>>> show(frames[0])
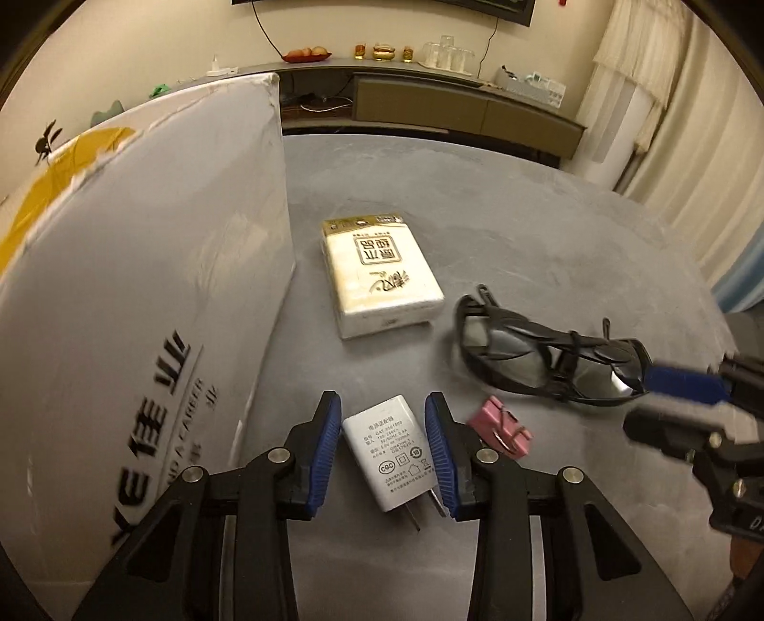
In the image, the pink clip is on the right.
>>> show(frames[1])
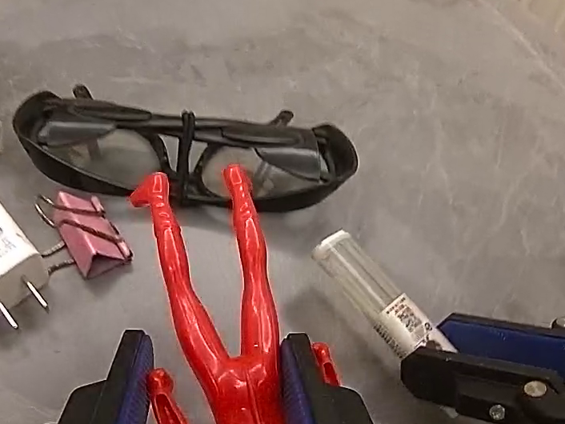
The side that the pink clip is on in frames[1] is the left.
